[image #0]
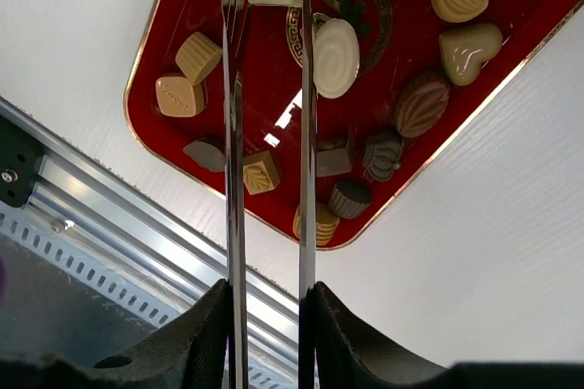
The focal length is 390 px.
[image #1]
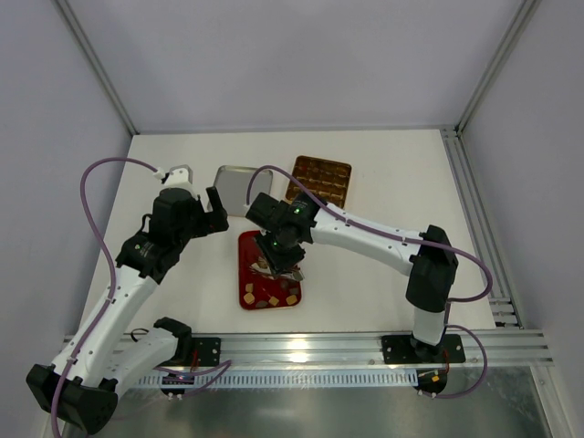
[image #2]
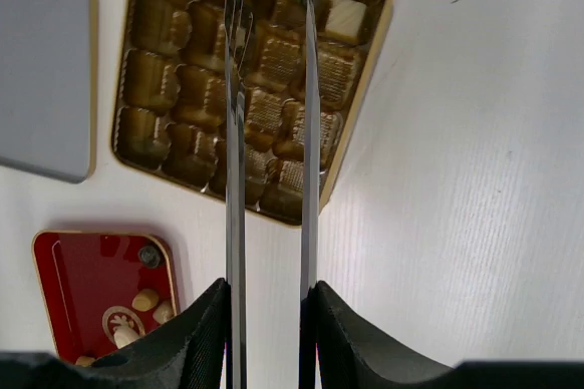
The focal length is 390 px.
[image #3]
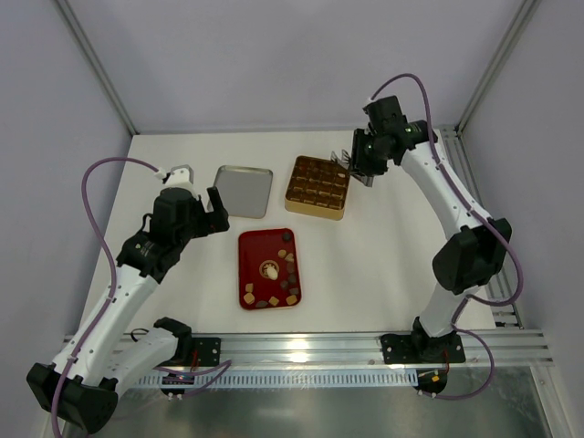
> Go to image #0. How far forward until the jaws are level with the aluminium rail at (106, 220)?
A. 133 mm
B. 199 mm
A.
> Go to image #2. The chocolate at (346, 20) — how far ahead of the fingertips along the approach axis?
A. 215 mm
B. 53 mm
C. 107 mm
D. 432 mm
A.
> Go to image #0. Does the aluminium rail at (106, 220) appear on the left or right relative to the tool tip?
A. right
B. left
B.
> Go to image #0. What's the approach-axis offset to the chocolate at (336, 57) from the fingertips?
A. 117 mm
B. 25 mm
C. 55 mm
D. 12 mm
A.
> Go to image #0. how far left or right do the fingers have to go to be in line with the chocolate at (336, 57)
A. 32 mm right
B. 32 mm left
A.
